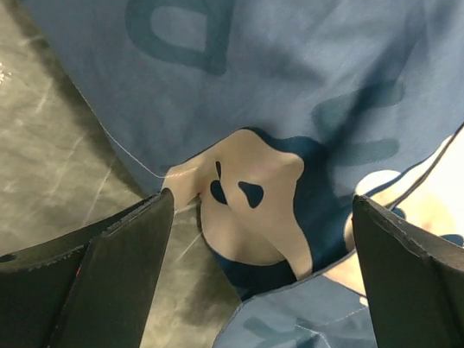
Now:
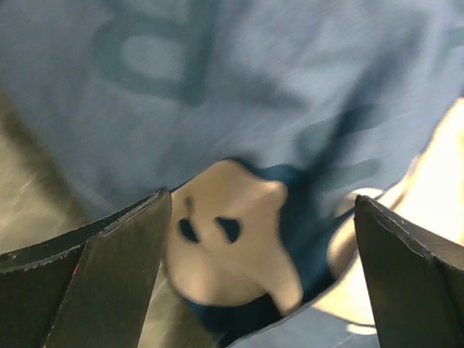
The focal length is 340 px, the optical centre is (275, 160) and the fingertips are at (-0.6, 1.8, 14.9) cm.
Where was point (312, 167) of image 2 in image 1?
[330, 142]
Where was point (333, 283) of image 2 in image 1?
[344, 256]
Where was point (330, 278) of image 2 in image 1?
[344, 251]
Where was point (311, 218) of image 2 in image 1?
[327, 193]
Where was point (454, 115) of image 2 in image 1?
out of view
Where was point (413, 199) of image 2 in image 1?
[435, 182]
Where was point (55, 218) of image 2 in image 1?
[103, 170]
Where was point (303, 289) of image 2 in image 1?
[313, 259]
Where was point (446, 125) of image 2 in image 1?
out of view
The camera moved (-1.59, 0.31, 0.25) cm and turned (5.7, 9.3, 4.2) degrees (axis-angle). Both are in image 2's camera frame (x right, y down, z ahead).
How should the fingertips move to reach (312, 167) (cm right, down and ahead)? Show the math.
Match in image 1: (330, 142)
Lens distortion: small
Corrected for the turn = (330, 142) rotated by (-5.7, -9.3, -4.2) degrees = (274, 174)
Shift in x = 274 − 312 = -38 px
Pixels from centre = 274 − 275 = -1 px
Depth = (focal length × move right − pixels from centre × move ahead) ÷ shift = (340 × (-1.59) − (-1) × 0.25) ÷ (-38) = (-540.6 − (-0.25)) ÷ (-38) = -540.35 ÷ (-38) = 14.2 cm
Right of the camera = (x − centre x) × depth ÷ focal length = (312 − 275) × 14.2 ÷ 340 = 1.5 cm
Down from the camera = (y − centre y) × depth ÷ focal length = (167 − 160) × 14.2 ÷ 340 = 0.3 cm
From the fingertips = (right, down, depth) − fingertips = (1.5, 0.3, 14.2) − (-0.6, 1.8, 14.9) = (2.1, -1.5, -0.7) cm
Between the fingers? maybe
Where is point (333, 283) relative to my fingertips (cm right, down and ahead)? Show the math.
Match in image 1: (344, 256)
Lens distortion: small
Corrected for the turn = (344, 256) rotated by (-5.7, -9.3, -4.2) degrees = (297, 288)
Shift in x = 297 − 333 = -36 px
Pixels from centre = 297 − 275 = 22 px
Depth = (focal length × move right − pixels from centre × move ahead) ÷ shift = (340 × (-1.59) − 22 × 0.25) ÷ (-36) = (-540.6 − 5.5) ÷ (-36) = -546.1 ÷ (-36) = 15.2 cm
Right of the camera = (x − centre x) × depth ÷ focal length = (333 − 275) × 15.2 ÷ 340 = 2.6 cm
Down from the camera = (y − centre y) × depth ÷ focal length = (283 − 160) × 15.2 ÷ 340 = 5.5 cm
From the fingertips = (right, down, depth) − fingertips = (2.6, 5.5, 15.2) − (-0.6, 1.8, 14.9) = (3.2, 3.7, 0.3) cm
Between the fingers? no
